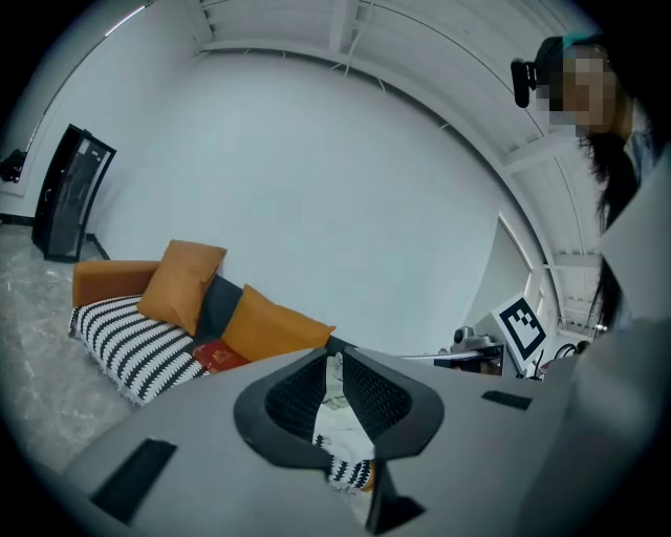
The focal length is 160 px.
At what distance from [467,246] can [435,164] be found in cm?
72.1

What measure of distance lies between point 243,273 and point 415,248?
1136 mm

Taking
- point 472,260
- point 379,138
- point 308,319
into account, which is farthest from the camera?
point 472,260

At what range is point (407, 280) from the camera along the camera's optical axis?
1.02 m

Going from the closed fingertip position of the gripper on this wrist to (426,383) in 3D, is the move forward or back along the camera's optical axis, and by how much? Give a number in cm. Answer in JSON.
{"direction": "back", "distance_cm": 5.3}

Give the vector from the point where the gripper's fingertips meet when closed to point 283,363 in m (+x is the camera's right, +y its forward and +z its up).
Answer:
(-0.038, -0.029, -0.001)

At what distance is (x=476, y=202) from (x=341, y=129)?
1.29m

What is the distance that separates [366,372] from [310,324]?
752 millimetres

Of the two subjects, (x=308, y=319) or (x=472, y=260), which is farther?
(x=472, y=260)

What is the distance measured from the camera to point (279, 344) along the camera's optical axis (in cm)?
70.9

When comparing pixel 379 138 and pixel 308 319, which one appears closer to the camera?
pixel 308 319

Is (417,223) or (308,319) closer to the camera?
(308,319)

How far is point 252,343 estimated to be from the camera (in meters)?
0.69

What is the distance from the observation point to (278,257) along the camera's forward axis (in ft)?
3.02

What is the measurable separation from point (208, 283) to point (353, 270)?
2.828 feet

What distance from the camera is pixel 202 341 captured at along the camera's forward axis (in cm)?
63.7

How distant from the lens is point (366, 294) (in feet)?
3.25

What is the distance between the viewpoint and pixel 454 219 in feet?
3.44

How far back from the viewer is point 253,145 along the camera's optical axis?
864mm

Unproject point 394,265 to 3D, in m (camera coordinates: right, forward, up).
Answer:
(0.388, 1.003, 0.025)

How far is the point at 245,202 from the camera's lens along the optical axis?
2.899 ft

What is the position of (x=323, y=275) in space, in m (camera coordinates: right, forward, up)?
(-0.074, 0.954, -0.034)

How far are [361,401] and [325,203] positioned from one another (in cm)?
98.9

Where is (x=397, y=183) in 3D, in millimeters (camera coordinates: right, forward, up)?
(432, 980, 603)

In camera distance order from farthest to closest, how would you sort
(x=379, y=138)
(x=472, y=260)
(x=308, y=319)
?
(x=472, y=260)
(x=379, y=138)
(x=308, y=319)

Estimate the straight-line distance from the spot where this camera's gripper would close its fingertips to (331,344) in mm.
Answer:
919

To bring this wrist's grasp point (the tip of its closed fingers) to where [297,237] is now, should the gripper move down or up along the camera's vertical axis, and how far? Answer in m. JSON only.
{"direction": "up", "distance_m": 0.247}
